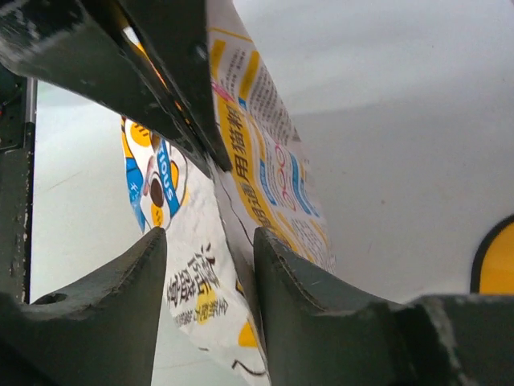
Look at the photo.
If we only count the gripper's forward direction, how far is the yellow double-bowl feeder at [511, 259] from the fingertips? Round it.
9 cm

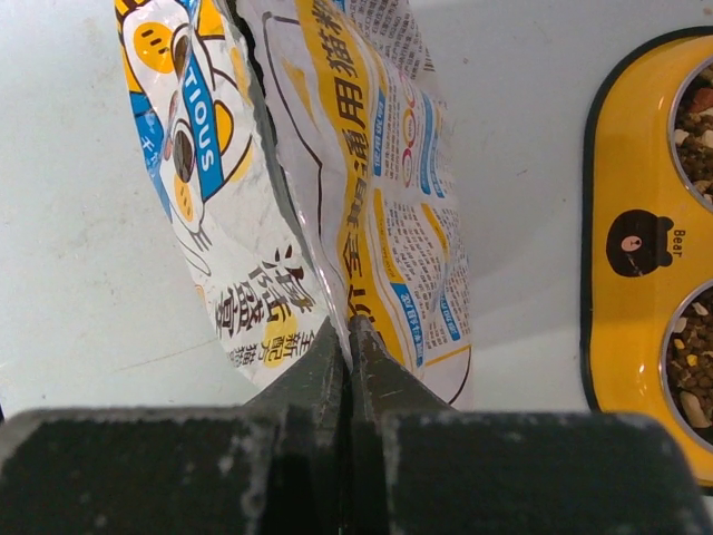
If we only count the gripper's forward direction, how far is the yellow double-bowl feeder at [668, 247] from the fingertips? Round it.
15 cm

